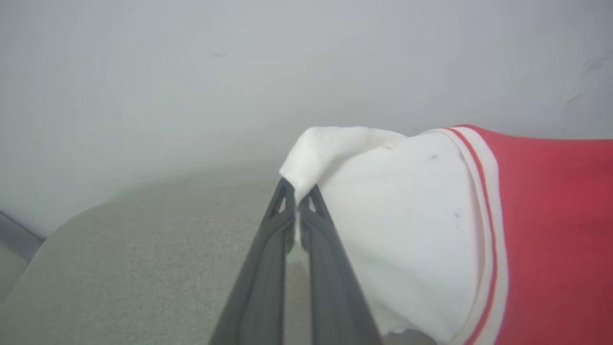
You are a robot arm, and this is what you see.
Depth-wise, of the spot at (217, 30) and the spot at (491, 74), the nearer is the spot at (217, 30).
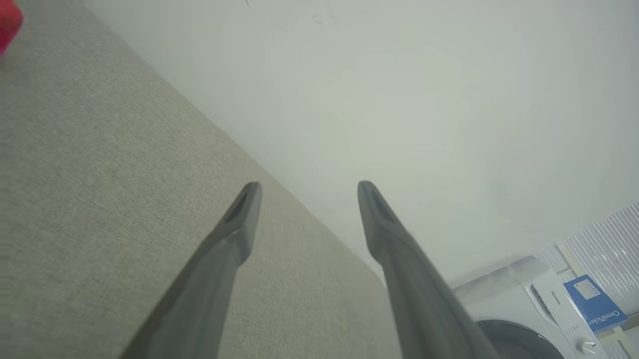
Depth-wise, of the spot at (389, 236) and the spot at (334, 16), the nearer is the spot at (389, 236).
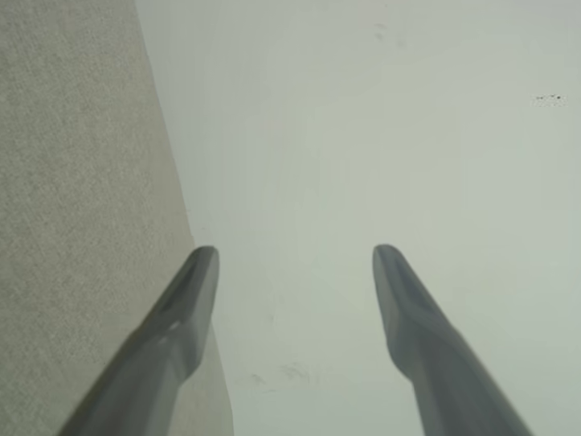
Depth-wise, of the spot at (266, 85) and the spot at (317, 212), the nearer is the spot at (266, 85).
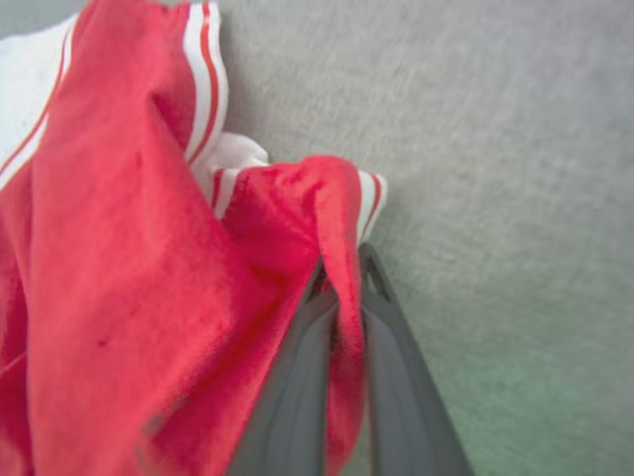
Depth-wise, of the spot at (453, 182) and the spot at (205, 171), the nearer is the spot at (453, 182).
